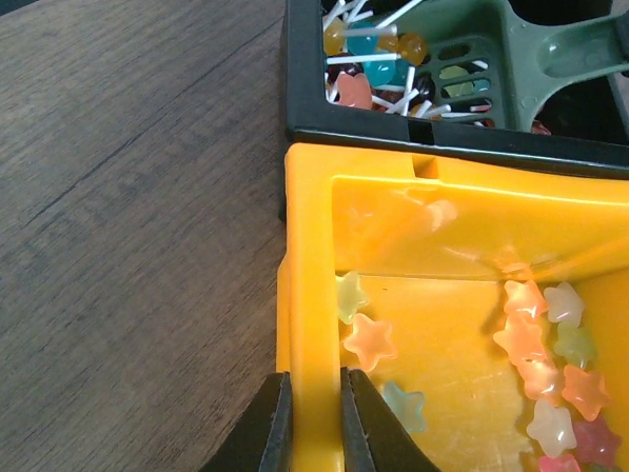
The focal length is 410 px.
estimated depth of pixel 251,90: 196 millimetres.
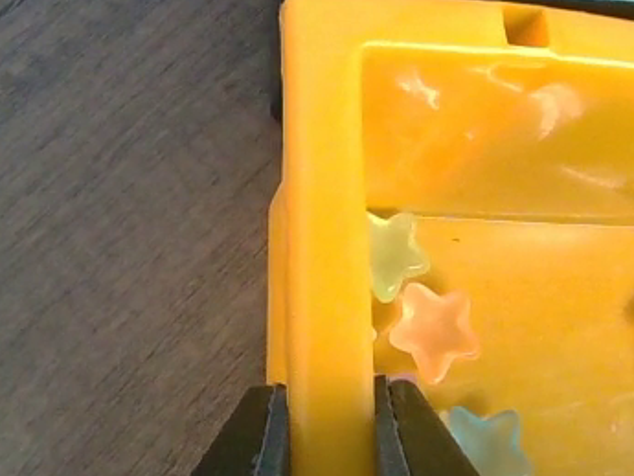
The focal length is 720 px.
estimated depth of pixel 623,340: 170 millimetres.
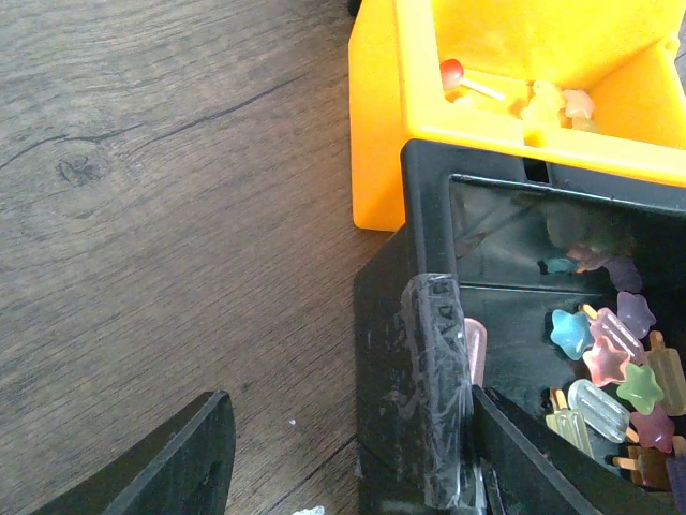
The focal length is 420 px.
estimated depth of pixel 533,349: 177 millimetres.
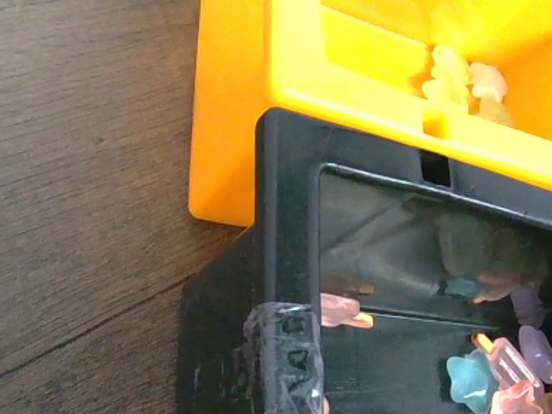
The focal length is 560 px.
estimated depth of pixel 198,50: 180 millimetres.
